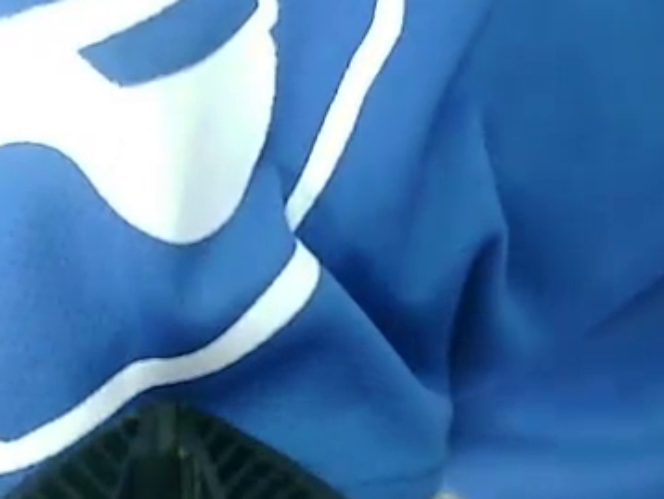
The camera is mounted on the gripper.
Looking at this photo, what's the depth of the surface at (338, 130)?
Approximately 12.7 cm.
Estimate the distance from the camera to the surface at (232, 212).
Approximately 11.7 cm.
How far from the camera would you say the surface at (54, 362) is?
Approximately 11.2 cm.
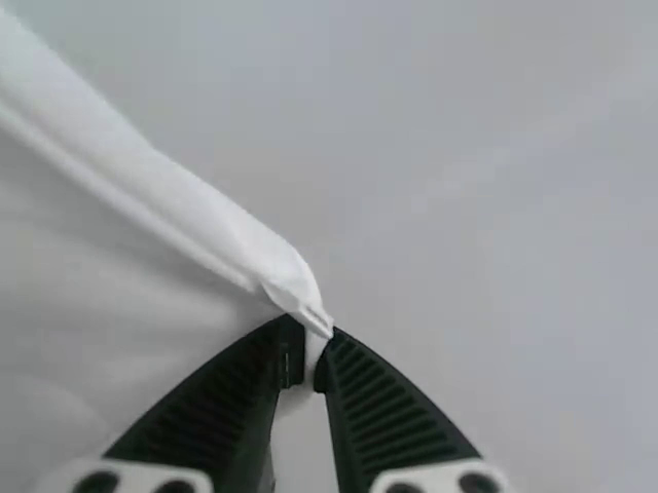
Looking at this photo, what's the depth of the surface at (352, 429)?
Approximately 8.0 cm.
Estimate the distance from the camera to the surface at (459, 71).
Approximately 35.9 cm.
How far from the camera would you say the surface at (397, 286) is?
Approximately 37.1 cm.
